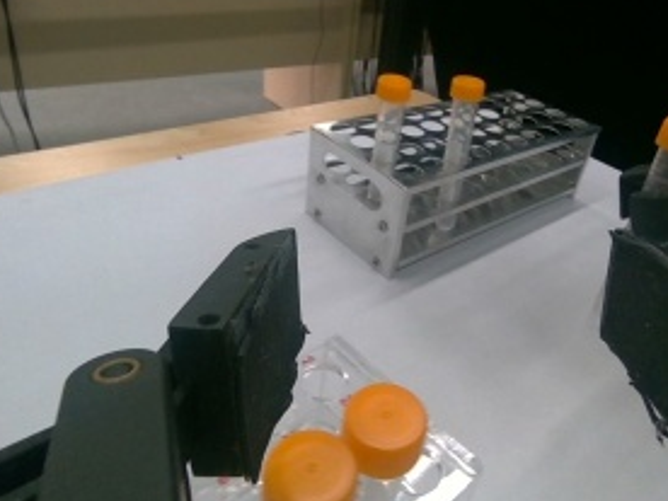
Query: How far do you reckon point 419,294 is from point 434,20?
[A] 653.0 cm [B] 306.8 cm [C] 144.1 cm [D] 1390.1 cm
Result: C
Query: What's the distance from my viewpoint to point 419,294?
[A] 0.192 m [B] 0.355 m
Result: B
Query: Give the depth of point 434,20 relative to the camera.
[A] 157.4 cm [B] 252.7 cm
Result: A
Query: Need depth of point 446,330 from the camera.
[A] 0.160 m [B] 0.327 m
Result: B
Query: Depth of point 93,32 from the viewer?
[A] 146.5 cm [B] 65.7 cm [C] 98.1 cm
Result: A
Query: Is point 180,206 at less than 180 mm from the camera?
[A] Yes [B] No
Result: B
